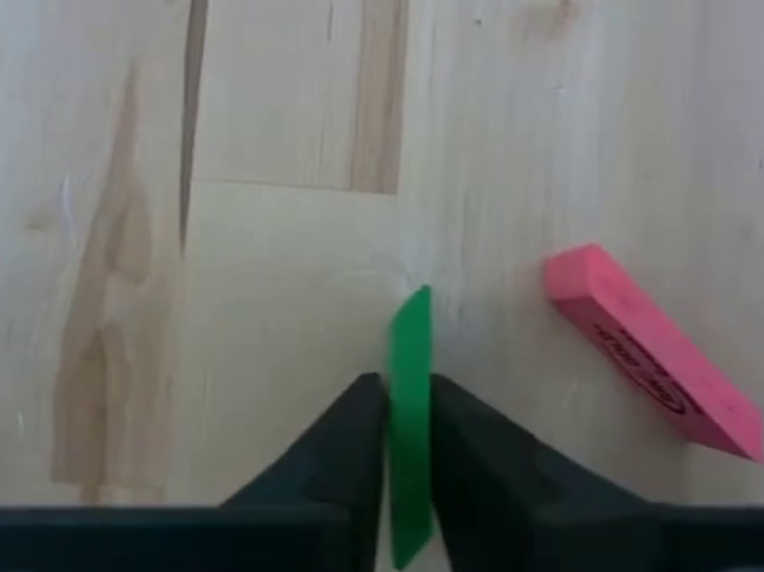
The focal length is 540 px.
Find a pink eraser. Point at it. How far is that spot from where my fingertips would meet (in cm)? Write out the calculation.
Where the fingertips would meet: at (403, 397), depth ≈ 11.0 cm
Pink eraser: at (597, 296), depth ≈ 9.8 cm
Forward = object depth − fingertip depth = 9.8 − 11.0 = -1.2 cm
Right of the fingertips ≈ 3.5 cm
Down from the fingertips ≈ -2.0 cm
Total distance = √(forward² + right² + down²) = √((-1.2)² + 3.5² + (-2.0)²) = 4.2 cm
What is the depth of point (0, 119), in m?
0.110
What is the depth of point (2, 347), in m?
0.107
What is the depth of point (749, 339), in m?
0.115
